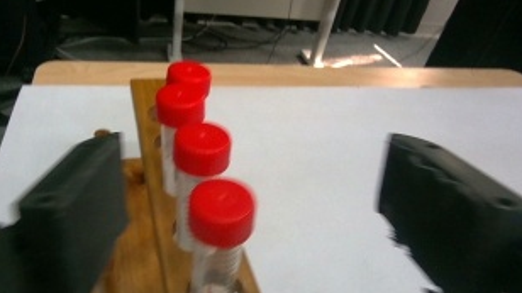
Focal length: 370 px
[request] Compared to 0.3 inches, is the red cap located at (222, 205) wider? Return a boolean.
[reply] True
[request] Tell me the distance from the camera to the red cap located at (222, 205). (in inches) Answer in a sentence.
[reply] From where the picture was taken, the red cap located at (222, 205) is about 4.3 inches away.
